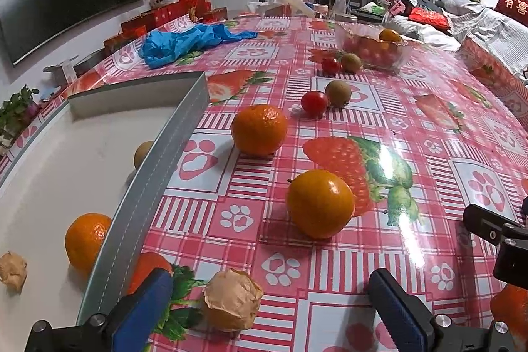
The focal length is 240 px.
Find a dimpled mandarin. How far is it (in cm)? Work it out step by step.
Location: (259, 129)
Edges: (231, 130), (287, 130)
Size in pixels = 287 - 231 = 56 px
True size ≈ 3.7 cm
Depth = focal length × true size / size in pixels = 240 × 3.7 / 56 = 15.9 cm
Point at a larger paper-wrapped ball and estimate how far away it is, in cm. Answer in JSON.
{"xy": [232, 299], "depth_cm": 8.9}
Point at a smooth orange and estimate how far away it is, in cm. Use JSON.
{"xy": [320, 203], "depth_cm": 10.9}
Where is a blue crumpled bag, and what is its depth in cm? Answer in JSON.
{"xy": [187, 42], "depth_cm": 31.0}
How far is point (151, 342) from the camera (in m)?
0.094
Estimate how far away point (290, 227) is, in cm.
13.2
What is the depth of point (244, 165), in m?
0.163
